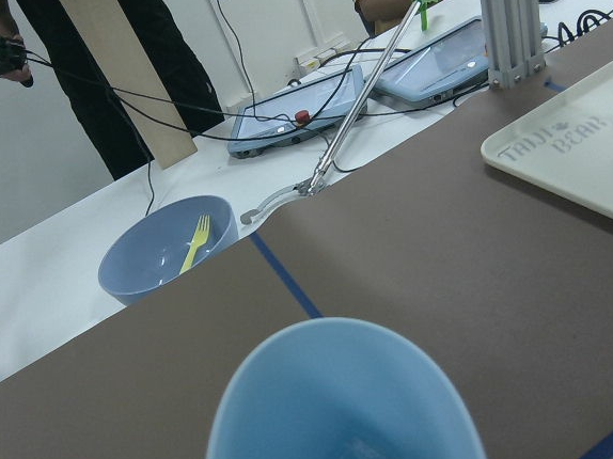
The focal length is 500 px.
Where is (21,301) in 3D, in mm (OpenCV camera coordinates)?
(-502, 127, 868)

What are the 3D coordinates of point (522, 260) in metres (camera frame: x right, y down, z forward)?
(0.178, 0.026, 0.410)

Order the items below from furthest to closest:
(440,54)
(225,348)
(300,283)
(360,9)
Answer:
(360,9) > (440,54) > (300,283) > (225,348)

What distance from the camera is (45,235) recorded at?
105.5 cm

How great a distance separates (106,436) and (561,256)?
406 millimetres

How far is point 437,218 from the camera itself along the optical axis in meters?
0.488

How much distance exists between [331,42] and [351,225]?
7.217 feet

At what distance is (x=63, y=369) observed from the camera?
509 millimetres

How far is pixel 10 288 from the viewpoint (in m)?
0.925

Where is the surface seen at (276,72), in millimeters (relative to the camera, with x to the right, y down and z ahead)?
(-148, -767, 2432)

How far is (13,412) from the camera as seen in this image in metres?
0.485

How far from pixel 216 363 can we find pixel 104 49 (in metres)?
0.771

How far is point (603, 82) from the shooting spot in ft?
1.865

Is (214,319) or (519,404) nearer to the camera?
(519,404)

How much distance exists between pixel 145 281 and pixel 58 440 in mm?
284

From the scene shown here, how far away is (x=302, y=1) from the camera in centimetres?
234.0

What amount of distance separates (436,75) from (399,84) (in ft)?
0.219

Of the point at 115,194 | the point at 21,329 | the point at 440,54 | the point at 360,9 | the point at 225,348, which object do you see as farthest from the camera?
the point at 360,9

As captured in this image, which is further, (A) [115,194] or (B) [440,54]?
(A) [115,194]

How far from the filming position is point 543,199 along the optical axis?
45.9cm

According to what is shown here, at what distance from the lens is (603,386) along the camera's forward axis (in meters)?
0.309

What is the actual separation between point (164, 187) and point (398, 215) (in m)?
0.650

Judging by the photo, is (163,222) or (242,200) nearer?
(163,222)
